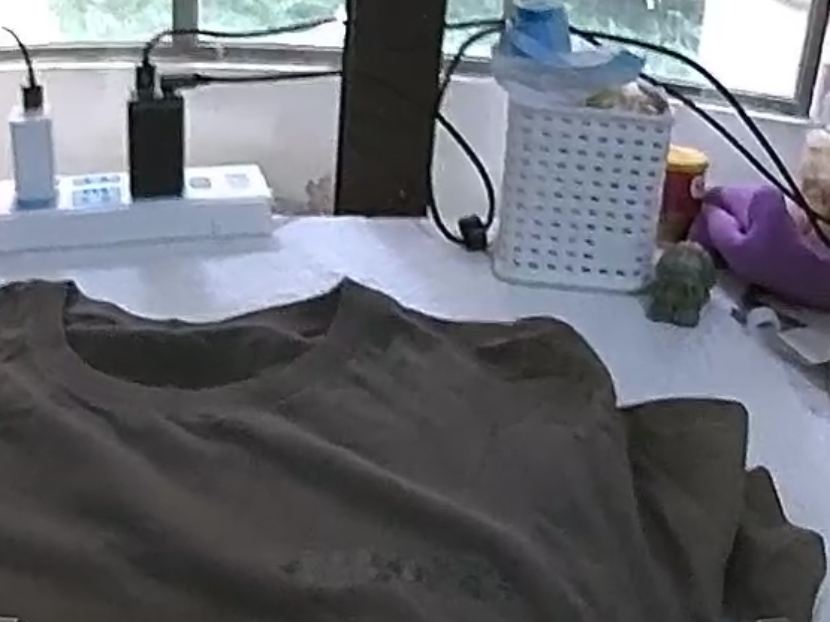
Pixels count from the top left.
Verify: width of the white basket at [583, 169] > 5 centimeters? yes
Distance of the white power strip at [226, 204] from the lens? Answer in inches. roughly 23.2 inches
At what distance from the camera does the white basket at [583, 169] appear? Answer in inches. roughly 20.2 inches
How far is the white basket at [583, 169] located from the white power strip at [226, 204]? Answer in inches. roughly 9.1 inches
